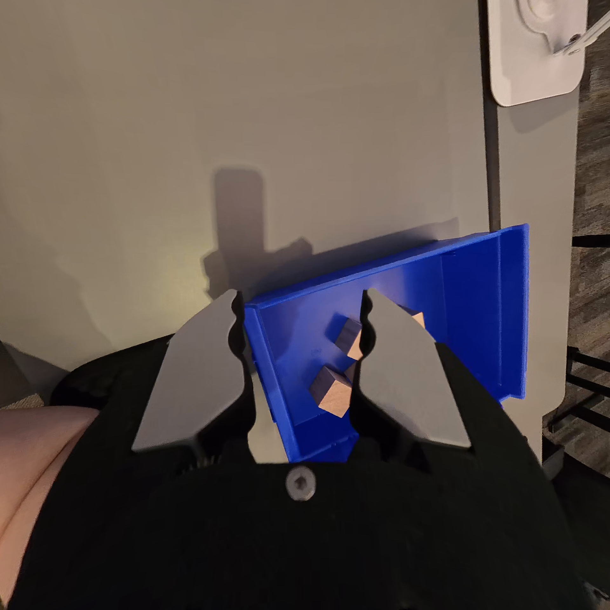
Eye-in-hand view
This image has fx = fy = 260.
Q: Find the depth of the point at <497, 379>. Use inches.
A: 13.2
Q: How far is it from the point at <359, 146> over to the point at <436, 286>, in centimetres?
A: 21.1
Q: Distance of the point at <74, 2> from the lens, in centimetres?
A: 20.0
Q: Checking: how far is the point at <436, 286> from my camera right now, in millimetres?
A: 363
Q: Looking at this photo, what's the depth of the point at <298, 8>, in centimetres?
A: 24.5
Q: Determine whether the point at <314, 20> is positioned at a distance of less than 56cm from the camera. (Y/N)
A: Y.
